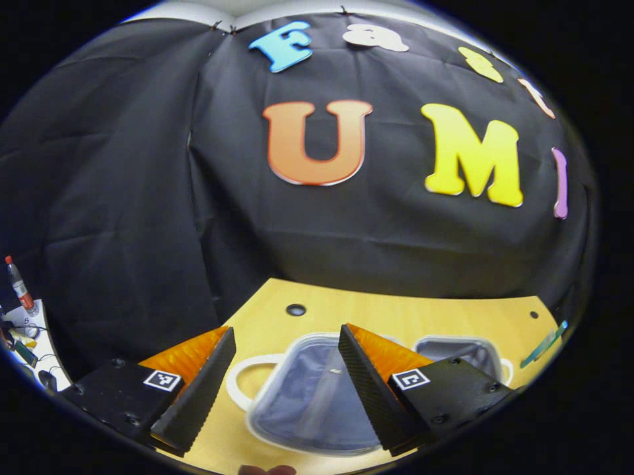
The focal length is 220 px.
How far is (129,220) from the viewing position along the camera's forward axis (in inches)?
15.51

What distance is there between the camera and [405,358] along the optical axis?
0.087 metres

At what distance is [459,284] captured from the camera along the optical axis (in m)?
0.529

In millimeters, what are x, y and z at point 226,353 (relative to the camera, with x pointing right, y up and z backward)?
(-54, -82, -103)

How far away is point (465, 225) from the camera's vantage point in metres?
0.479

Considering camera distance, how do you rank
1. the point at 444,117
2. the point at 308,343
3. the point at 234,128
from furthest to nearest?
1. the point at 234,128
2. the point at 444,117
3. the point at 308,343

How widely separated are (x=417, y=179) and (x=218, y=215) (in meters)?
0.582

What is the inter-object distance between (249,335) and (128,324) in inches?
17.93

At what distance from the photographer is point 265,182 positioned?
565mm

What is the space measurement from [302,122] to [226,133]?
230 mm

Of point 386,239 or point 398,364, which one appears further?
point 386,239

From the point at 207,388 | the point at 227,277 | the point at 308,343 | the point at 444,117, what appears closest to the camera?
the point at 207,388

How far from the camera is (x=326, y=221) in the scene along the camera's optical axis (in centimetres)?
56.5

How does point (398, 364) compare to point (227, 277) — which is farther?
point (227, 277)

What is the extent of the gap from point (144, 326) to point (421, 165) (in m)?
0.972

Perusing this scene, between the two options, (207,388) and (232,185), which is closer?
(207,388)

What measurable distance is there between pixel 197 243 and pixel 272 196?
283 millimetres

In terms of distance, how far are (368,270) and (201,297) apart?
21.13 inches

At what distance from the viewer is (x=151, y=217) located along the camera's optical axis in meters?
0.449

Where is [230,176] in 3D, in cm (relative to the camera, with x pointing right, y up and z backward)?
(-25.0, 20.5, -55.2)

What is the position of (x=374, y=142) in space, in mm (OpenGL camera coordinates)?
(156, 277, -477)

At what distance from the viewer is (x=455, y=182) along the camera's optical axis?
17.94 inches

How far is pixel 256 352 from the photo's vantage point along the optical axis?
32.5 cm
